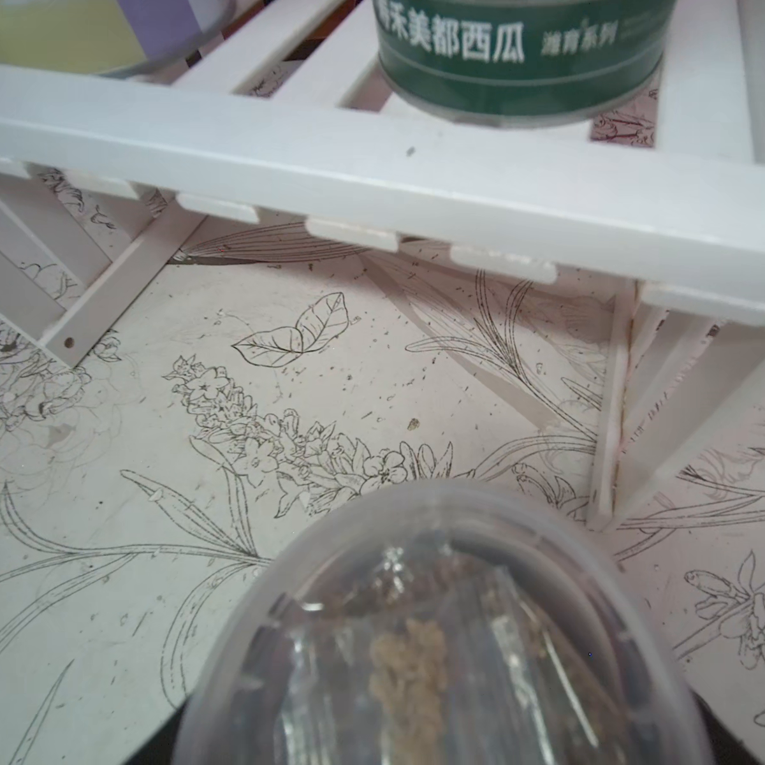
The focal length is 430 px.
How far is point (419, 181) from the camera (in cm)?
7.3
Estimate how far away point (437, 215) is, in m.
0.074
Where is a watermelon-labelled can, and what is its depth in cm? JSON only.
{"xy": [491, 62], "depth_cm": 8.8}
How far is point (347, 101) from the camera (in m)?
0.110
